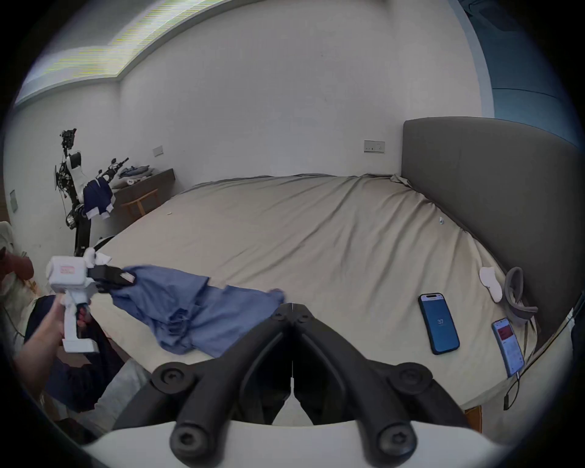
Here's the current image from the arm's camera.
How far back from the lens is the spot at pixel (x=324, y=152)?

Approximately 130.0 cm

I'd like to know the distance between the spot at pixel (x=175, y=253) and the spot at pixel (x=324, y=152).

Approximately 126.1 cm

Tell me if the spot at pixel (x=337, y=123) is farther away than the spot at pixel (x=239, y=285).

Yes

